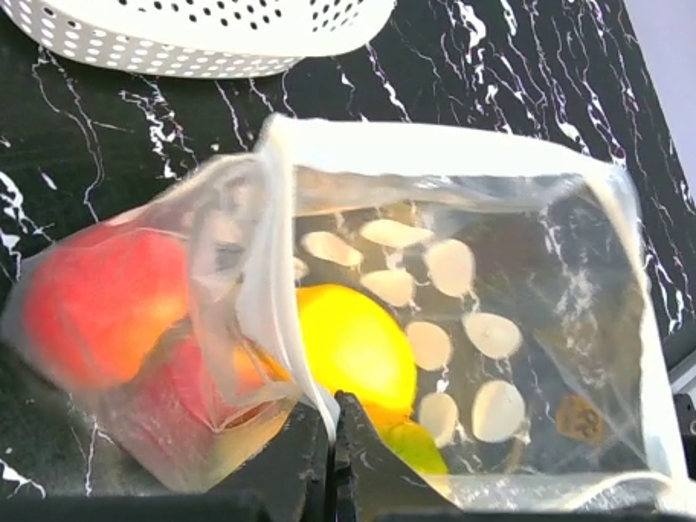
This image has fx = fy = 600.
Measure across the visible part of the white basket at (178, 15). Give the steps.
True size ≈ 20.7 cm
Endpoints: (8, 15), (388, 15)
Size in the image = 388 - 8 = 380 px
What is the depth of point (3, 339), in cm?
30.2
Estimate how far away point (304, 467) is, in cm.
9.6
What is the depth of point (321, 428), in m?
0.117
